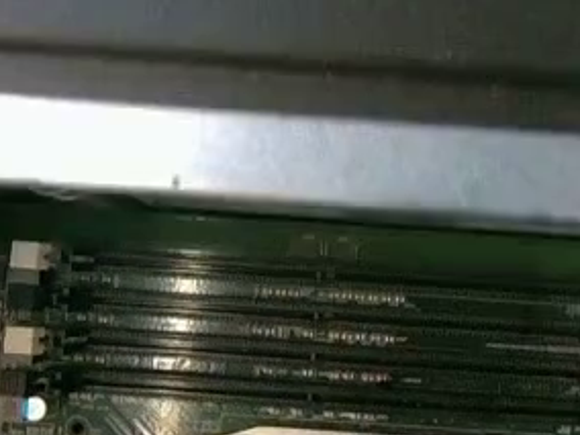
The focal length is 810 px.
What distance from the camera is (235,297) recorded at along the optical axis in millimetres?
212

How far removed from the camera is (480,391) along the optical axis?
0.201 metres

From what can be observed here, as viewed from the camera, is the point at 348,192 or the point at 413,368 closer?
the point at 348,192

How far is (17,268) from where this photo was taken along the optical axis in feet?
0.676

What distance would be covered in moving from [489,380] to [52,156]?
0.117 meters

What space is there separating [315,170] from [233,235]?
74 mm

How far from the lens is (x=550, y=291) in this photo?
0.654 ft

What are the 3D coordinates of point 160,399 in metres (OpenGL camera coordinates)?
(-0.032, -0.046, -0.213)

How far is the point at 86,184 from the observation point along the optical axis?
148mm

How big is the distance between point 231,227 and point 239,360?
34mm

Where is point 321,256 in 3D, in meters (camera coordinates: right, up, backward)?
(0.009, -0.010, -0.209)

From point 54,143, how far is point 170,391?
0.086 metres

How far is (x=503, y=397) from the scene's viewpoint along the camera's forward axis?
0.656 feet

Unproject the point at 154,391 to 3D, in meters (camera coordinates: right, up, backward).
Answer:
(-0.034, -0.044, -0.213)

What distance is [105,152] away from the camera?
147mm

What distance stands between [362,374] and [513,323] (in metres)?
0.041

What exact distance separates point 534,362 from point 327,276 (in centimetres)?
5.7

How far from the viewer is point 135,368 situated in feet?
0.700

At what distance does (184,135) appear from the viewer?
146mm
